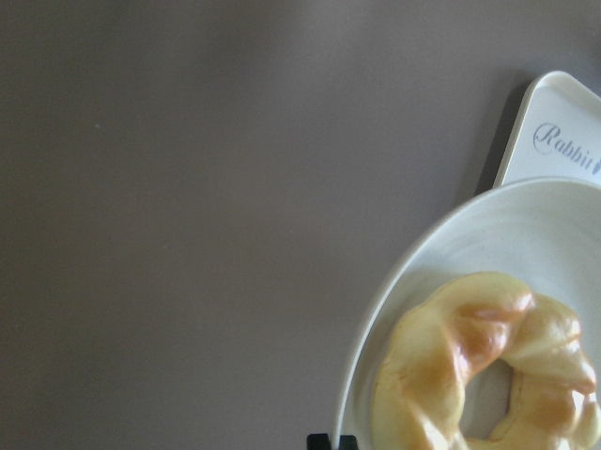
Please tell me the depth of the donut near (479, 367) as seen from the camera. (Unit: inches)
7.1 inches.
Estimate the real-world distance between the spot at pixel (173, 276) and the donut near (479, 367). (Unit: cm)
17.5 centimetres.
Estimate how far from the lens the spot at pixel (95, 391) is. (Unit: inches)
9.9 inches.
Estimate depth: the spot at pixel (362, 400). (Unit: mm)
185 millimetres.
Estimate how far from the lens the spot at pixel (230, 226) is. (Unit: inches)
10.8 inches.
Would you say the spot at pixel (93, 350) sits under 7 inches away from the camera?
No.
